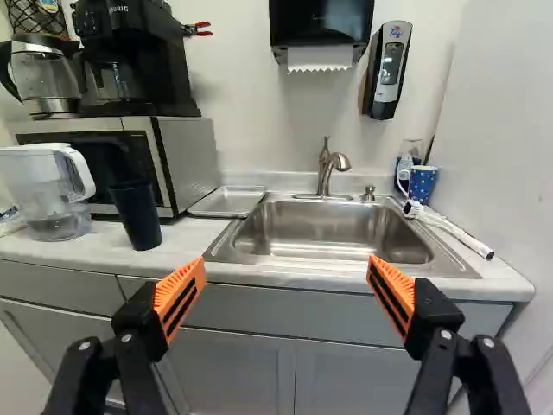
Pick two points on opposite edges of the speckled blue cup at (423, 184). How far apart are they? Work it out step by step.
Physical size ≈ 8.5 cm
Endpoints: (410, 183), (434, 186)
Apparent size = √((434 - 410)² + (186 - 183)²) = 24 px
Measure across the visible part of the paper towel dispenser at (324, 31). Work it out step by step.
Physical size ≈ 28.7 cm
Endpoints: (270, 31), (370, 31)
Apparent size = 370 - 270 = 100 px
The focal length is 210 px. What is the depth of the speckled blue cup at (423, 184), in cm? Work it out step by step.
Distance = focal length × physical size / apparent size = 210 × 8.5 / 24 = 74.4 cm
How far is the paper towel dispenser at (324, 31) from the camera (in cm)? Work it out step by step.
Distance = focal length × physical size / apparent size = 210 × 28.7 / 100 = 60.3 cm
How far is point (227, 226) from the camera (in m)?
0.644
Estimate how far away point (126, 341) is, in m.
0.101
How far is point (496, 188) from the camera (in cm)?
50.2
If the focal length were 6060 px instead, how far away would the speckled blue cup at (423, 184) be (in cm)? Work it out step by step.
Distance = focal length × physical size / apparent size = 6060 × 8.5 / 24 = 2146.2 cm
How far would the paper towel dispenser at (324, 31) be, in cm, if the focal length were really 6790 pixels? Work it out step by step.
Distance = focal length × physical size / apparent size = 6790 × 28.7 / 100 = 1948.7 cm
